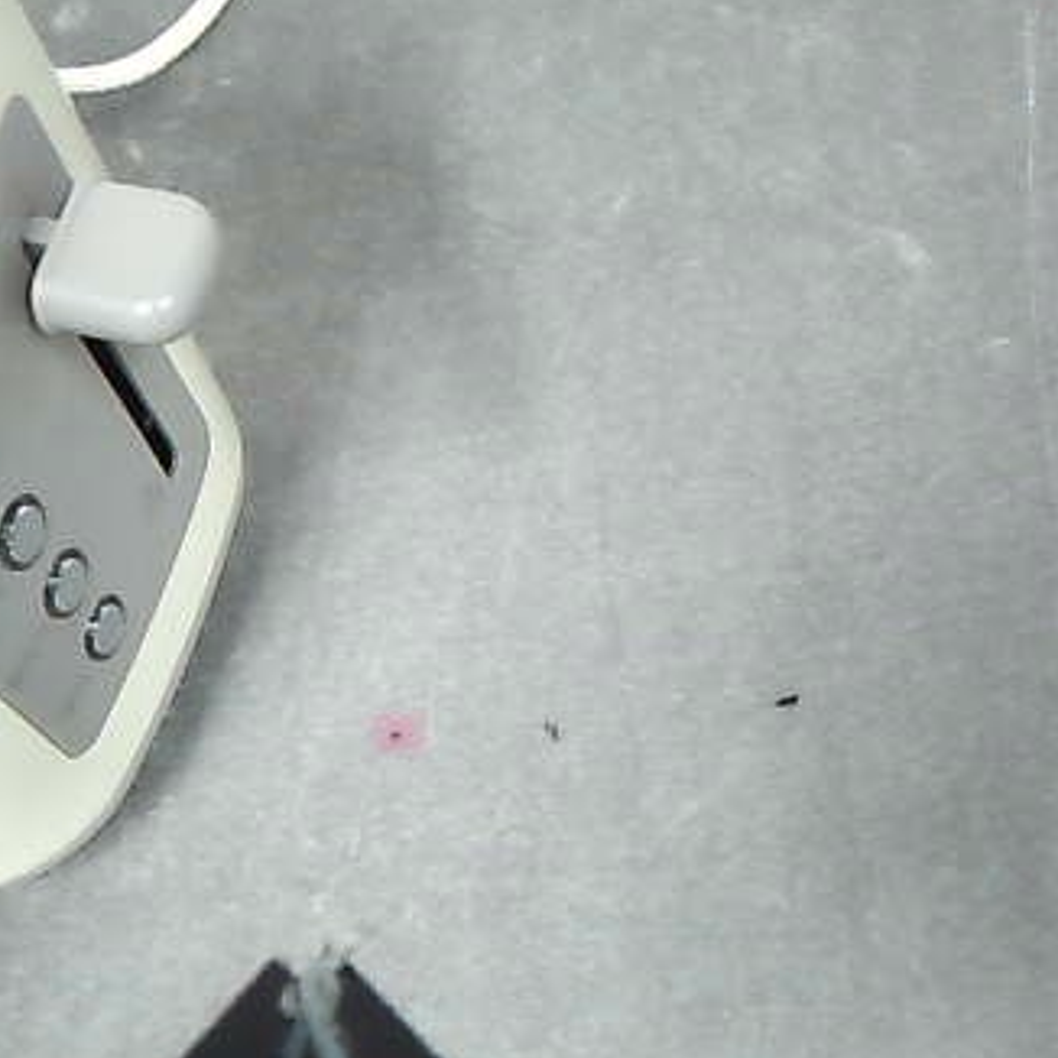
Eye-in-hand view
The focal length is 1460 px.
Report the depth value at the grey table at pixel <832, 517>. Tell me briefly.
Somewhere near 34.3 cm.
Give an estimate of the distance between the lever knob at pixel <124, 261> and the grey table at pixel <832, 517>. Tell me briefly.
Best guess: 18.4 cm.
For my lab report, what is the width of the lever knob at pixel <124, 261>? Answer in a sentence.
It measures about 2.9 cm.
